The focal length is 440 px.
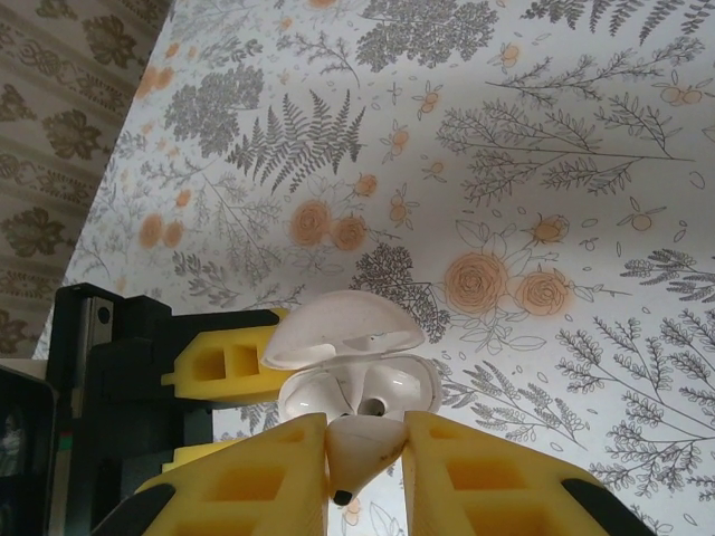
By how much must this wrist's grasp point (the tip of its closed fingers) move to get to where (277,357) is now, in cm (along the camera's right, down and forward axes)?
(-2.5, -1.0, 3.1)

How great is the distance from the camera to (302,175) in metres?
0.376

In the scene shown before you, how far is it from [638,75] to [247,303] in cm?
32.2

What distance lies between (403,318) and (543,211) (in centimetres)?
18.6

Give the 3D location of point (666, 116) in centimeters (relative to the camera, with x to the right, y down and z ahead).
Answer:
(17.4, -8.6, 24.5)

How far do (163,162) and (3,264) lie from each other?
0.272 meters

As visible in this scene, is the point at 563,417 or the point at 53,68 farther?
the point at 53,68

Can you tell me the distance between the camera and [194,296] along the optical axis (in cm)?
41.0

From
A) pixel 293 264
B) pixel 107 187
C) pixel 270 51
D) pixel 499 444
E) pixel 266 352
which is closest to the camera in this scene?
pixel 499 444

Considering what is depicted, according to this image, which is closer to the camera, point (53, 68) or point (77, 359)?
point (77, 359)

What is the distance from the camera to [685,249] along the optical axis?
0.742ft

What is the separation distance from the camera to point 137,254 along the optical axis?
474 millimetres

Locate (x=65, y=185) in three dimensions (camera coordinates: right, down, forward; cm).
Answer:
(-40.7, -11.3, 59.4)

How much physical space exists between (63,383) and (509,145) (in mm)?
272

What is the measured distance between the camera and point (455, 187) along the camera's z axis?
0.988 feet

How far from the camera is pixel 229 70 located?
46.8 cm

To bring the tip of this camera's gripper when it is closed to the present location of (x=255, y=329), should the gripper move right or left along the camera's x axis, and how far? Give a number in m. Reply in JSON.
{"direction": "left", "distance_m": 0.036}

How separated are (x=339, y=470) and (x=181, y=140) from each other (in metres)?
0.481

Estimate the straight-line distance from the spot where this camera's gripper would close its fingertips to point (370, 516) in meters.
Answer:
0.221

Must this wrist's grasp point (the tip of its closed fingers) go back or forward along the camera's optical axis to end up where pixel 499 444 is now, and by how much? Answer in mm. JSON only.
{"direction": "back", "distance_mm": 19}

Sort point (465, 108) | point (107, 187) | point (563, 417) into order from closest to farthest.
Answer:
point (563, 417), point (465, 108), point (107, 187)

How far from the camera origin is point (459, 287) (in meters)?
0.283

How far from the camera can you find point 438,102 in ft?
1.065

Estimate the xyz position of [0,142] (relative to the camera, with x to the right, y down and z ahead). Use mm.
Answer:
(-442, -154, 529)

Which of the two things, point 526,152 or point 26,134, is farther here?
point 26,134

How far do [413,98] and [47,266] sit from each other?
55.6 centimetres

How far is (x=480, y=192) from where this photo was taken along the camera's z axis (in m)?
0.291
